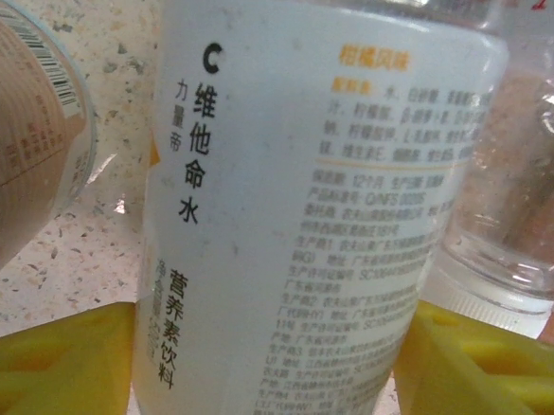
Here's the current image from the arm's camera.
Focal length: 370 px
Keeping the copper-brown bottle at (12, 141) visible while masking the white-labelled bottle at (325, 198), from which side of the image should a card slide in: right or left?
right

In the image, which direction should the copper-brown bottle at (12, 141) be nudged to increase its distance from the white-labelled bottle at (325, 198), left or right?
left

